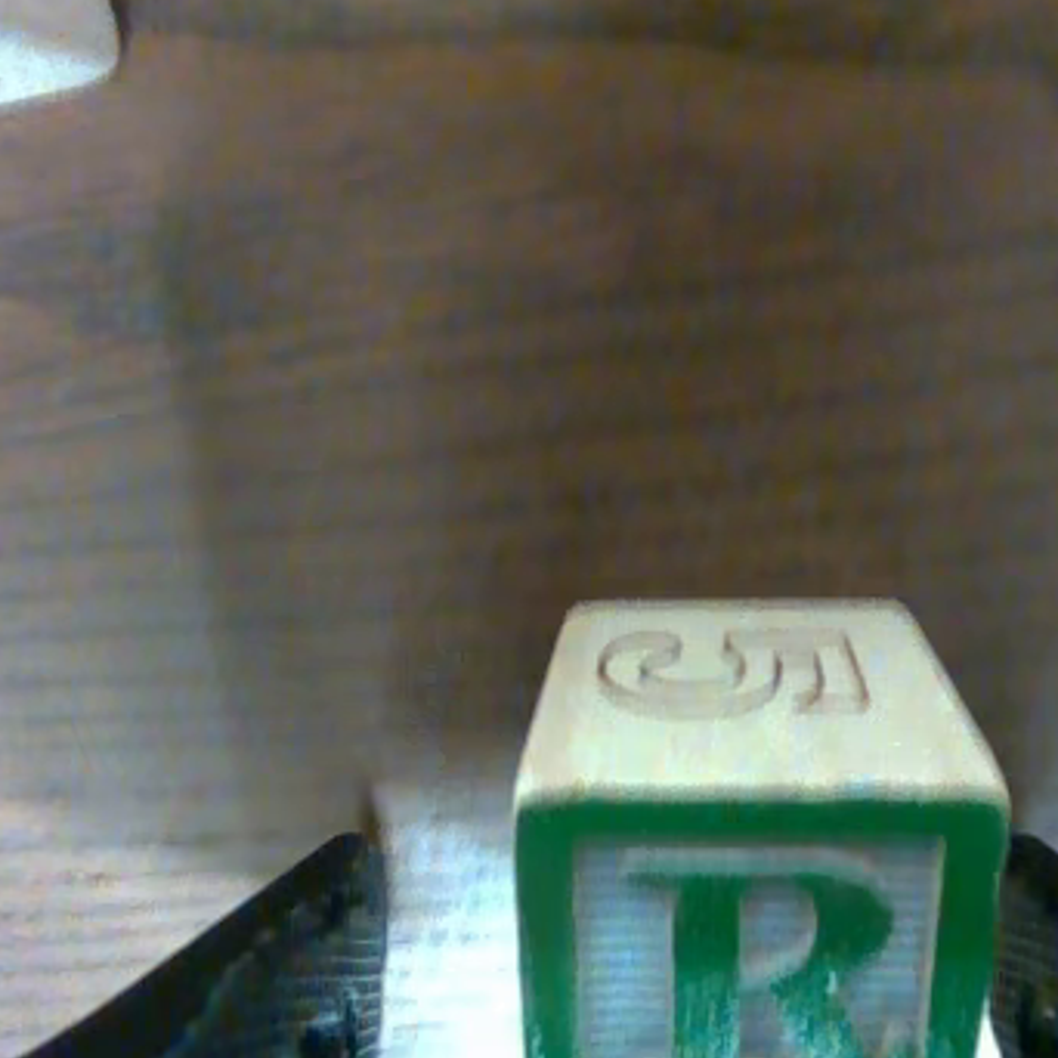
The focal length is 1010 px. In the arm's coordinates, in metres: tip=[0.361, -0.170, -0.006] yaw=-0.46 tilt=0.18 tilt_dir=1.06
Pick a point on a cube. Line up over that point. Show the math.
Cube: pixel (765, 796)
Going straight down, the gripper lands at: (662, 886)
Gap right in the picture ≈ 0.006 m
Gap up in the picture ≈ 0.028 m
Picture right, in the arm's axes = (cos(yaw), sin(yaw)) = (cos(-0.46), sin(-0.46)) = (0.896, -0.444)
Picture up, in the arm's axes = (-sin(yaw), cos(yaw)) = (0.444, 0.896)
Move = gap right · picture right + gap up · picture up = 0.006 · (0.896, -0.444) + 0.028 · (0.444, 0.896) = (0.018, 0.022) m
Target = tip + move = (0.361, -0.170) + (0.018, 0.022) = (0.379, -0.148) m
Distance to move = √(0.018² + 0.022²) = 0.028 m
Lined up to begin with (within 0.02 m)? 0.028 ≥ 0.02, so no
